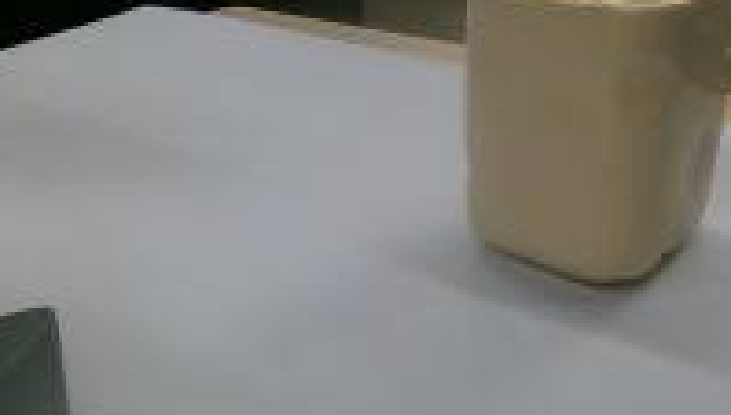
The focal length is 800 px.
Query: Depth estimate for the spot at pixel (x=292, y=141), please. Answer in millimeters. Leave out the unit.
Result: 456
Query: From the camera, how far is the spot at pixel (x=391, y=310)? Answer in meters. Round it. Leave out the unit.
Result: 0.30
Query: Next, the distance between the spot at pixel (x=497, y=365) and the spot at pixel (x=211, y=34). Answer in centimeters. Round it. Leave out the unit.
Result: 46
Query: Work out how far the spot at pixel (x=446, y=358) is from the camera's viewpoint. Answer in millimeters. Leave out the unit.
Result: 277
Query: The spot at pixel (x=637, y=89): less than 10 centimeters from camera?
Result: nope
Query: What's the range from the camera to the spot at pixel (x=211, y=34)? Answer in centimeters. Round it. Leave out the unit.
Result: 66
